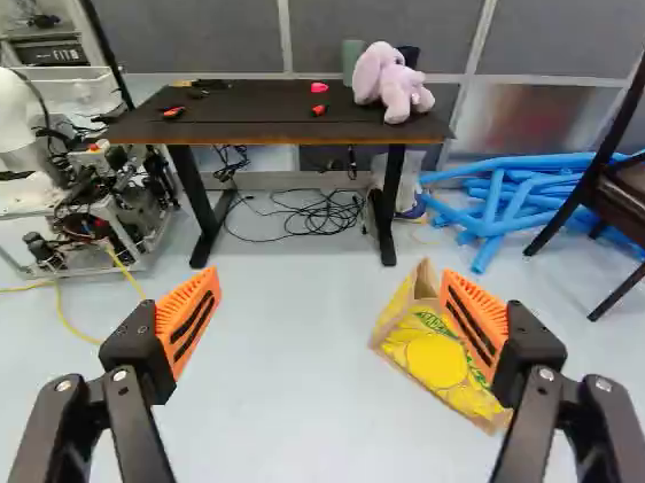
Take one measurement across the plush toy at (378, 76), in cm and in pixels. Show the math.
Actual size: about 26.1 cm
Edges: (358, 58), (412, 109)
Size in pixels = sqrt((412 - 358)^2 + (109 - 58)^2) = 74 px
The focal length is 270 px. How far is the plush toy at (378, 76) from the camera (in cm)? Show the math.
Depth = focal length * actual size / size in pixels = 270 * 26.1 / 74 = 95.2 cm
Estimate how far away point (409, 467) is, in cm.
74.9
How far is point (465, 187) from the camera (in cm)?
175.8
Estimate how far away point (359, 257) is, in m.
1.35
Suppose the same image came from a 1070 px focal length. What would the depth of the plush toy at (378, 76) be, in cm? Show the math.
Depth = focal length * actual size / size in pixels = 1070 * 26.1 / 74 = 377.4 cm
